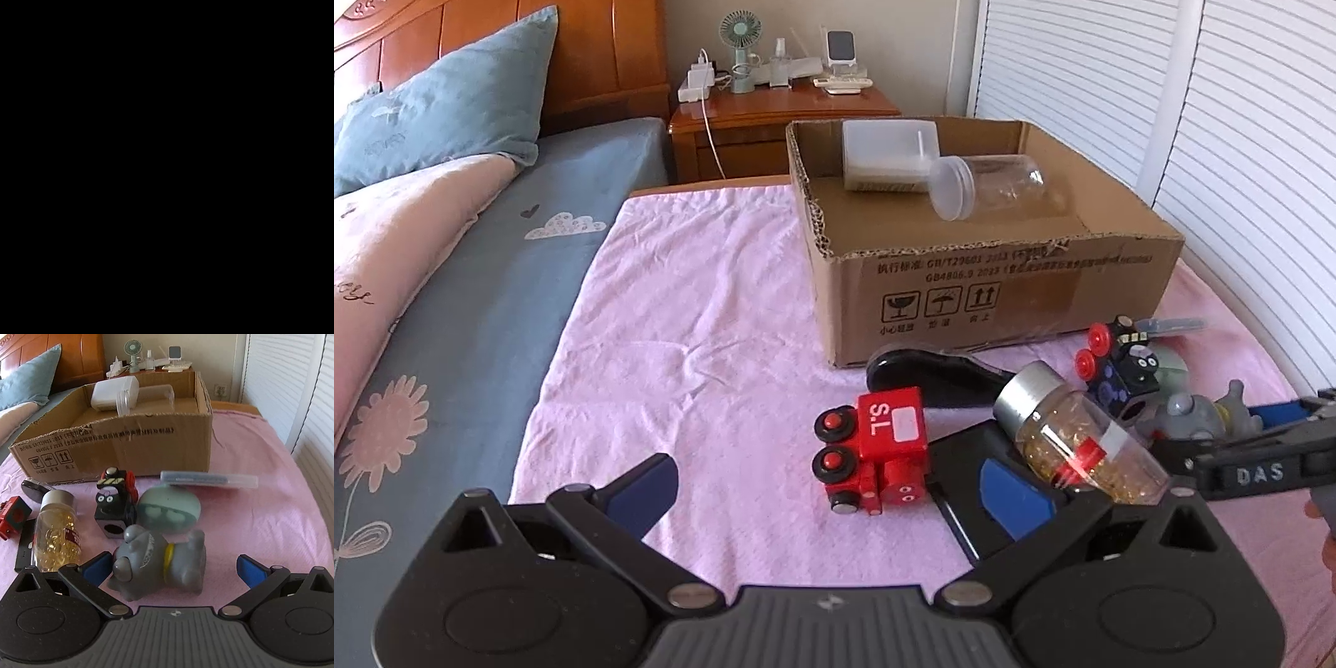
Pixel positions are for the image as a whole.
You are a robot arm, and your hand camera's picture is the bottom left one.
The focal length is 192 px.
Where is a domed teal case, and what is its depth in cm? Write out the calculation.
Location: (169, 511)
Opposite edges: (137, 502), (199, 517)
Size in the image = sqrt((199 - 137)^2 + (517 - 502)^2) = 64 px
True size ≈ 5.6 cm
Depth = focal length * true size / size in the image = 192 * 5.6 / 64 = 16.8 cm
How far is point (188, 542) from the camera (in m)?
0.13
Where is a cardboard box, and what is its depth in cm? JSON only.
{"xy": [141, 442], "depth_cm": 17.6}
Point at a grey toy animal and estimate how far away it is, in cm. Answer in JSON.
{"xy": [156, 565], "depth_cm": 12.0}
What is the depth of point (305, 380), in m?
0.39
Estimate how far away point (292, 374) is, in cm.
44.6
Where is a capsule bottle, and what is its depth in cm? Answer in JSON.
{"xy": [57, 532], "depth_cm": 13.4}
